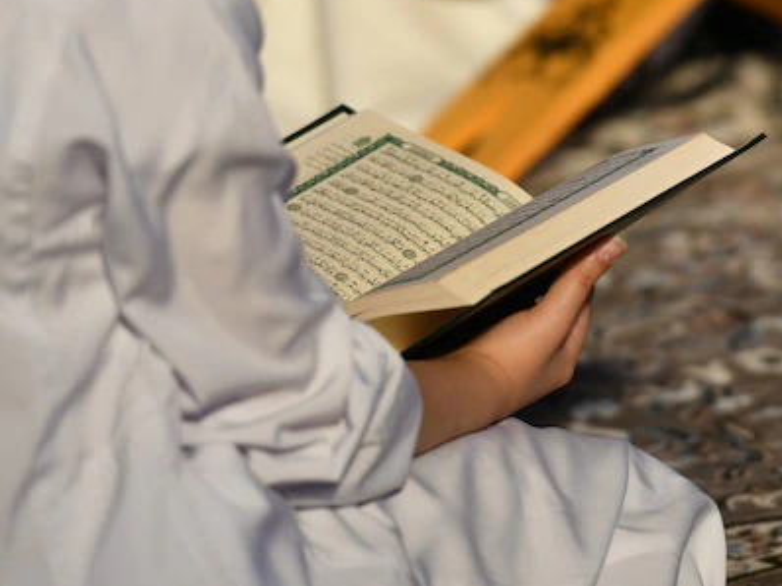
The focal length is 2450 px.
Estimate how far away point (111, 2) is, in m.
0.963
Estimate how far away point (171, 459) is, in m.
1.026
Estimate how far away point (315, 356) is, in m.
1.028
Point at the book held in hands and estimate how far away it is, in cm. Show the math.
Pixel: (456, 223)
Endpoints: (299, 234), (759, 140)
Span in pixels = √((759 − 299)² + (234 − 140)²) = 470 px
True span ≈ 22.8 cm
Distance from the camera = focal length × true span ÷ span in pixels = 2450 × 22.8 ÷ 470 = 118.9 cm
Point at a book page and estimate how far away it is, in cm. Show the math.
Pixel: (543, 207)
Endpoints: (390, 282), (696, 136)
Span in pixels = √((696 − 390)² + (282 − 136)²) = 339 px
True span ≈ 16.1 cm
Distance from the camera = focal length × true span ÷ span in pixels = 2450 × 16.1 ÷ 339 = 116.4 cm
